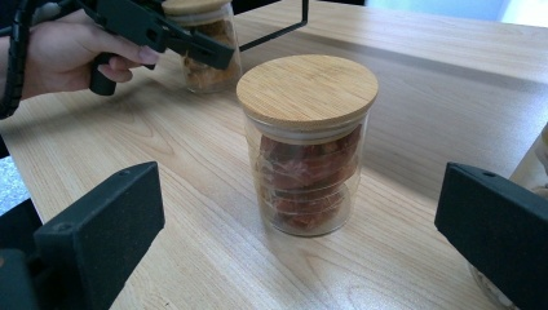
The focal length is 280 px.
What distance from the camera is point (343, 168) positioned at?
0.446ft

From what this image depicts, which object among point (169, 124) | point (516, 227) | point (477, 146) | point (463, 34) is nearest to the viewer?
point (516, 227)

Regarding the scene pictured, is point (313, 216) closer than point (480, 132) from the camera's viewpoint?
Yes

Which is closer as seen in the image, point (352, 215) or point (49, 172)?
point (352, 215)

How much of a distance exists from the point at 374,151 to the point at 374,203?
5.0cm

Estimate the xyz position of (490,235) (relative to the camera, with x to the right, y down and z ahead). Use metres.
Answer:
(0.056, 0.021, 0.072)

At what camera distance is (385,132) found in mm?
228

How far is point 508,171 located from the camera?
185 millimetres

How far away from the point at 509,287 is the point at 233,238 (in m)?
0.129

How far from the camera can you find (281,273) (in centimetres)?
14.7

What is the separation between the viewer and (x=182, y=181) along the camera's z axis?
0.207 meters

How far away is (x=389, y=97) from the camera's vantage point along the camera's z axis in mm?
266

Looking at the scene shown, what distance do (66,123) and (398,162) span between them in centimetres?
31.7

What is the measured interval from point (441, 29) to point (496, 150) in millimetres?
290

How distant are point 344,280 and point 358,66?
0.109 metres

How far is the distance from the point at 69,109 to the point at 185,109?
0.140 m

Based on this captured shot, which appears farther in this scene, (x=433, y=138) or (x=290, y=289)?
(x=433, y=138)

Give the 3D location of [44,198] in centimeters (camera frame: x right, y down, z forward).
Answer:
(-16.9, 3.2, 20.5)

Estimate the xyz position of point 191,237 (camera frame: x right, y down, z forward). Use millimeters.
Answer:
(-49, 49, 169)

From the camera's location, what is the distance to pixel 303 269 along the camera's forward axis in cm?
14.8

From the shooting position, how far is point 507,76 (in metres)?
0.277

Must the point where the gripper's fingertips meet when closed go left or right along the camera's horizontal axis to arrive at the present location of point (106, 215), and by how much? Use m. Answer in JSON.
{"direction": "left", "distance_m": 0.047}

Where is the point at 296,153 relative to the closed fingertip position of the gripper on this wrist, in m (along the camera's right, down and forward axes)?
(0.001, -0.007, 0.014)

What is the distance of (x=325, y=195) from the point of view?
14.3cm

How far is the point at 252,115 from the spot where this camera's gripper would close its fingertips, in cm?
3.3

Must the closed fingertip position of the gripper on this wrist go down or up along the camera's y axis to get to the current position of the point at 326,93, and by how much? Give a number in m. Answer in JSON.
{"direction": "up", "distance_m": 0.034}

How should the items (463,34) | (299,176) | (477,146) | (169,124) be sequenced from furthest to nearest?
(463,34), (169,124), (477,146), (299,176)
